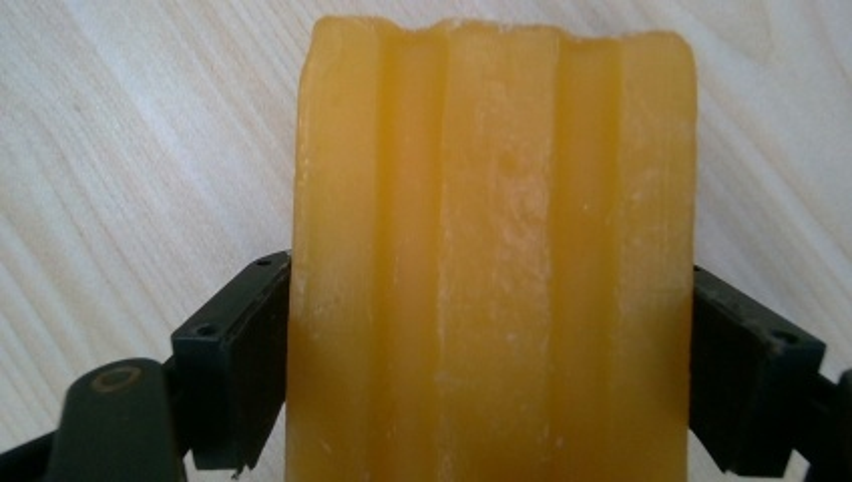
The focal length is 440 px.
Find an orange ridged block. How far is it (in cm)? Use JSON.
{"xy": [493, 294], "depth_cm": 7.6}
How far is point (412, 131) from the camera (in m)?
0.079
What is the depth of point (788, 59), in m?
0.105
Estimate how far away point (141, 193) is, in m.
0.104
